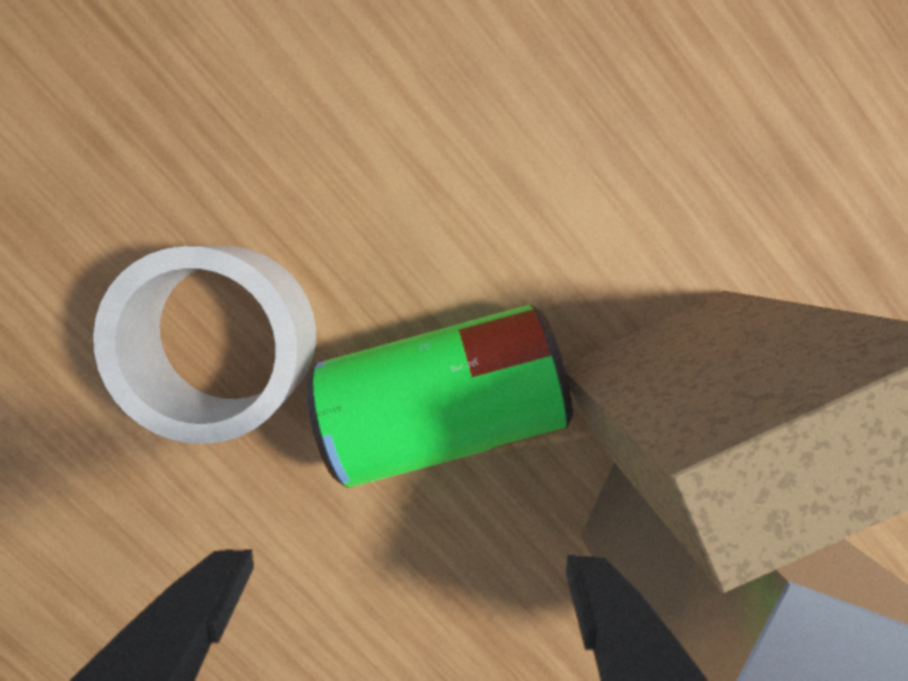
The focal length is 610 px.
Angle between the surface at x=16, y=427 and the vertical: 90 deg
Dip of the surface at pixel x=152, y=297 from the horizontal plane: 90 deg
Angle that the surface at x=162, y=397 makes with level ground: 90 deg
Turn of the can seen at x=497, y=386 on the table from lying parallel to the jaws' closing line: 16 deg
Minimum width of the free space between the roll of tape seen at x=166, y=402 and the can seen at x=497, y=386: 5 mm
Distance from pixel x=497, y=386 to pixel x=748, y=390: 107 mm
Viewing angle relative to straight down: 9 deg
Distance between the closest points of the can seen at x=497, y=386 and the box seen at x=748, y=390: 7 mm
